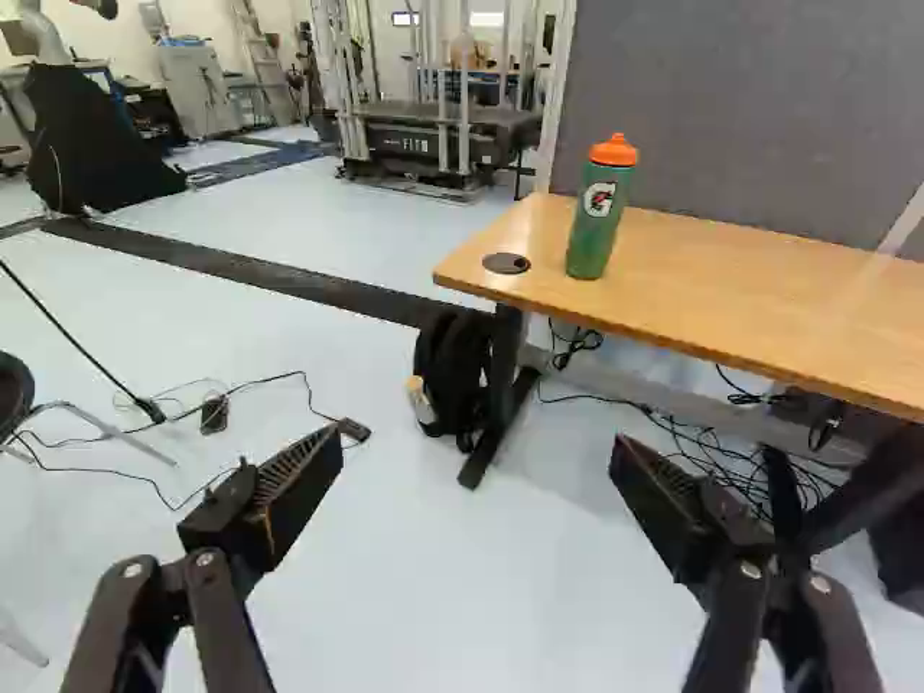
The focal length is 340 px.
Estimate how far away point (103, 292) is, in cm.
188.7
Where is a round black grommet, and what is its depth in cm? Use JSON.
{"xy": [506, 263], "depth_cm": 67.2}
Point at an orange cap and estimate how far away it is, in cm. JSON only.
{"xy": [614, 152], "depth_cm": 50.1}
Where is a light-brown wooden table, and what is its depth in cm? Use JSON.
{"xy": [722, 276], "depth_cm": 65.4}
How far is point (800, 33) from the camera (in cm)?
66.8
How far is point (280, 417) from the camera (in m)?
1.271
